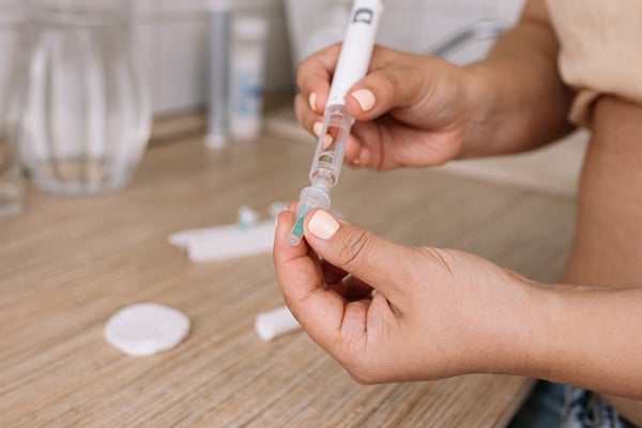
For the white packaging @ (x=247, y=76), is its width over 1.4 cm?
[A] Yes [B] No
A

How long is the white packaging @ (x=247, y=76), measured along its longest visible side?
[A] 23.0 cm [B] 7.9 cm [C] 39.1 cm [D] 13.5 cm
D

Find the distance between the white packaging @ (x=247, y=76) and the camera.
[A] 462.5 cm [B] 228.5 cm [C] 112.8 cm [D] 936.4 cm
C

